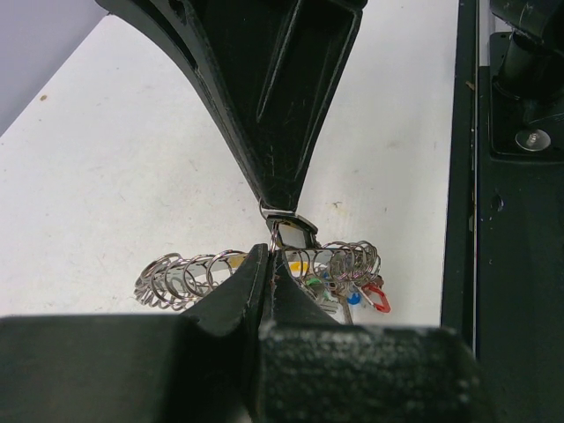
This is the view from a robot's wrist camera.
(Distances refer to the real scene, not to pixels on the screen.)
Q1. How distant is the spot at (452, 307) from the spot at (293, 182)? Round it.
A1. About 24 centimeters.

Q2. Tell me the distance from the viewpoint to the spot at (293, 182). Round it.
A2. About 12 centimeters.

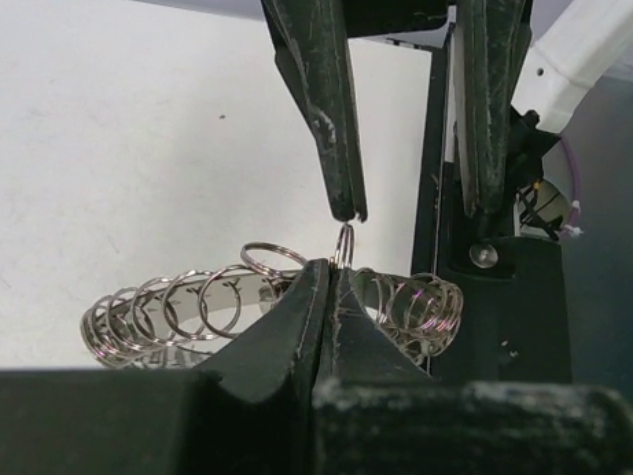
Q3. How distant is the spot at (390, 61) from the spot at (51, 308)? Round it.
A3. About 50 centimeters.

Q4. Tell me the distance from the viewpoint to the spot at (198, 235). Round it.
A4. About 56 centimeters.

